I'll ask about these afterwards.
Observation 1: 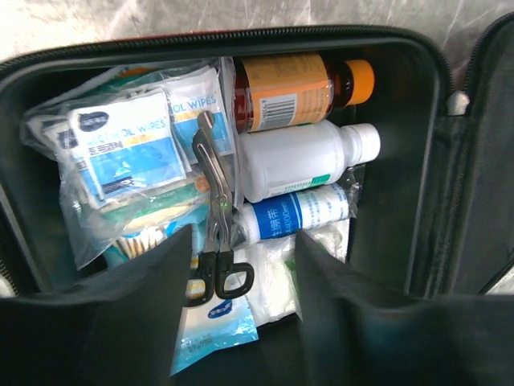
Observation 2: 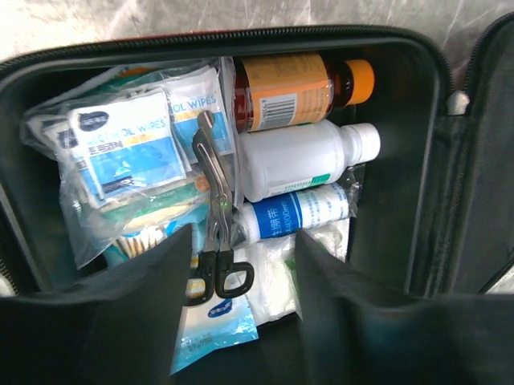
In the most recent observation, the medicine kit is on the left.
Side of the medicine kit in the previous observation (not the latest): left.
